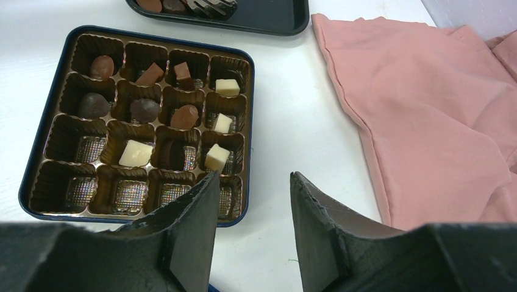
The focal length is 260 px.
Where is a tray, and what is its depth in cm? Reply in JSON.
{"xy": [78, 188], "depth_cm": 25.6}
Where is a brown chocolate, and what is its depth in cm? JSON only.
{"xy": [183, 118], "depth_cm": 28.4}
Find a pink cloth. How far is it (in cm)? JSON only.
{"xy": [426, 86], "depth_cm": 35.8}
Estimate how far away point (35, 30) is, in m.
0.300
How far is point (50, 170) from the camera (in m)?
0.225
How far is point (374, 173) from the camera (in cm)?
32.5
